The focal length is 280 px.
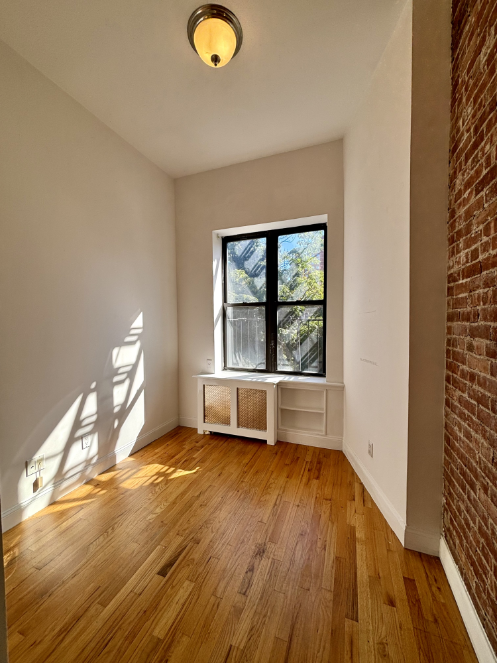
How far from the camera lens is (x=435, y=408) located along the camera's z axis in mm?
1520

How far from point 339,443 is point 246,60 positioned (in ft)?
10.3

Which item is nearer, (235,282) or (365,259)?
(365,259)

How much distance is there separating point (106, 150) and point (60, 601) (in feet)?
10.1

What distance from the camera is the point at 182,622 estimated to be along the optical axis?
3.90 feet

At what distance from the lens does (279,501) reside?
6.51ft

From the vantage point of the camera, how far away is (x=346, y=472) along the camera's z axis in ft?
7.66

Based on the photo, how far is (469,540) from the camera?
1215 millimetres

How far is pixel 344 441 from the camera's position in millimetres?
2656

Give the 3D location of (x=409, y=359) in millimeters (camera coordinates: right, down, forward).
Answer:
(899, 153, 1537)

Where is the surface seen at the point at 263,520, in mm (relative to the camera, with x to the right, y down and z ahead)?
(97, 1231, 1795)

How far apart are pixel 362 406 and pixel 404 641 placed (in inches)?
50.6

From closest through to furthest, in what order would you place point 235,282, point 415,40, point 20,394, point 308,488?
point 415,40 → point 20,394 → point 308,488 → point 235,282

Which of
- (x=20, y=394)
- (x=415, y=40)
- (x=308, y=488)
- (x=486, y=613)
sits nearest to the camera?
(x=486, y=613)

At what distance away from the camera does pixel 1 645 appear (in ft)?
2.08

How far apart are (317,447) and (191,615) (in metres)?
1.85

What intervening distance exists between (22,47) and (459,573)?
3.77m

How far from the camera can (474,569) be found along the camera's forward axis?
3.82ft

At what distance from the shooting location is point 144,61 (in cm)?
181

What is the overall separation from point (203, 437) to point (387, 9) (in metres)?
3.59

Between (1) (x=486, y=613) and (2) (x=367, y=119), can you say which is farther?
(2) (x=367, y=119)

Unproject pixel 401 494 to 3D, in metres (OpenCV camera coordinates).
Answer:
(0.89, 0.95, 1.61)
